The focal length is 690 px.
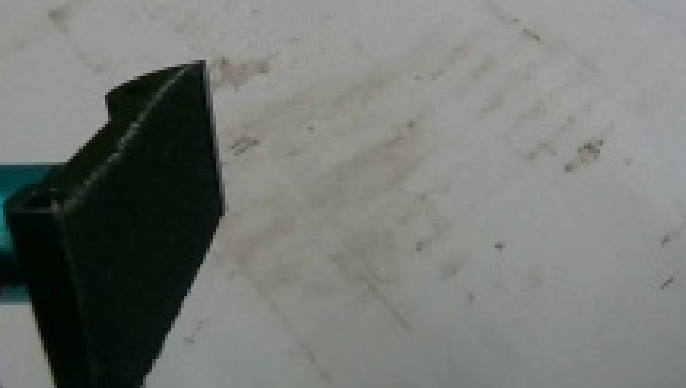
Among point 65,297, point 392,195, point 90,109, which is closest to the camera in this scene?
point 65,297

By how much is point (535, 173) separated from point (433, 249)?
0.125ft

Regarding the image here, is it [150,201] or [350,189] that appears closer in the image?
[150,201]

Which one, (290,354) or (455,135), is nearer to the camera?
(290,354)

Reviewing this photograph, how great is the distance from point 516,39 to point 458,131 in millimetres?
43

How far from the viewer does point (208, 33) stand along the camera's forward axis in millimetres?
244

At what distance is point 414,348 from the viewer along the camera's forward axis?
0.175 m

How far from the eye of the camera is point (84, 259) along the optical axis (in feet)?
0.255

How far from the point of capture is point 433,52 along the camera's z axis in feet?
0.741

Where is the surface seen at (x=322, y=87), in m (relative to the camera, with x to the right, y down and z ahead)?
(-0.006, -0.035, 0.224)

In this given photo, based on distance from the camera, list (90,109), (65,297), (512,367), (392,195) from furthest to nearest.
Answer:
(90,109) > (392,195) > (512,367) > (65,297)

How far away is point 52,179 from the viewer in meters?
0.081

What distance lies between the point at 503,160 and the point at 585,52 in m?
0.052

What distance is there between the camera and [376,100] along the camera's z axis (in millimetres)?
218

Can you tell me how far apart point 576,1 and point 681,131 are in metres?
0.063

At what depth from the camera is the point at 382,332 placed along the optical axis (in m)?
0.178

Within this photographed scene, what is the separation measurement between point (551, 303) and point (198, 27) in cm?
15.3

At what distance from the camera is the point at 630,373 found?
16.3 cm

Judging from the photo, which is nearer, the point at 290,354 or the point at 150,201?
the point at 150,201

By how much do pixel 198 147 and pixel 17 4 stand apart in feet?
0.642

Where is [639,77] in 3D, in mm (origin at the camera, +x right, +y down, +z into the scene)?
(95, -37, 210)

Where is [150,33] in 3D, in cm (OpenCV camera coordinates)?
(-6.6, -5.6, 24.7)

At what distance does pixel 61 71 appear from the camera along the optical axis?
0.796ft
